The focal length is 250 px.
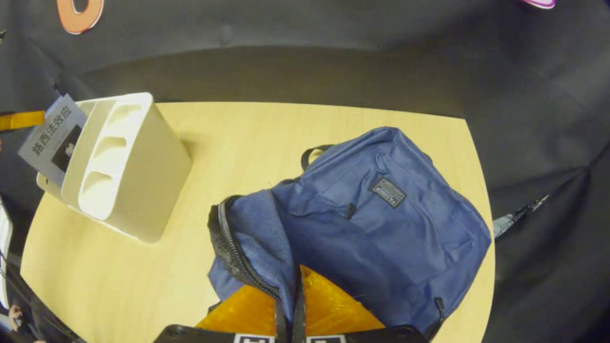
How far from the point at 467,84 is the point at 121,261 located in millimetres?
788

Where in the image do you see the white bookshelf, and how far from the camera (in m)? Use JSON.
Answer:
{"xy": [129, 172], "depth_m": 0.319}

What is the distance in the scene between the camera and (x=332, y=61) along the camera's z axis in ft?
1.390

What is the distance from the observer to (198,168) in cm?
50.3

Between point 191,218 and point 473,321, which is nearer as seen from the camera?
point 473,321

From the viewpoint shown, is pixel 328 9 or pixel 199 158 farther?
pixel 199 158

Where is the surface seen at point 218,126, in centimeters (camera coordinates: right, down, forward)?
(-20.1, -12.3, 56.5)

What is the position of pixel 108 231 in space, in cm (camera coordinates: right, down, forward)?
(-44.2, 15.0, 42.7)

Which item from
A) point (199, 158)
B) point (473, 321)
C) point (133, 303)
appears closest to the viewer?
point (473, 321)

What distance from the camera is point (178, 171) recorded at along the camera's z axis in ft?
1.511

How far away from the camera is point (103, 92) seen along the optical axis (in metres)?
0.641

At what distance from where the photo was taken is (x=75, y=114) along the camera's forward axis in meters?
0.363

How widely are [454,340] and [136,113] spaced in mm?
696

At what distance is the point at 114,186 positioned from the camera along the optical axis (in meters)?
0.295

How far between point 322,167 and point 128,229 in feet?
1.101

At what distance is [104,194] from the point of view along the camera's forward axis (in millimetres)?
313

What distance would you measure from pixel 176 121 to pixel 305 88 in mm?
354

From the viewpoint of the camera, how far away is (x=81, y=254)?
1.283ft
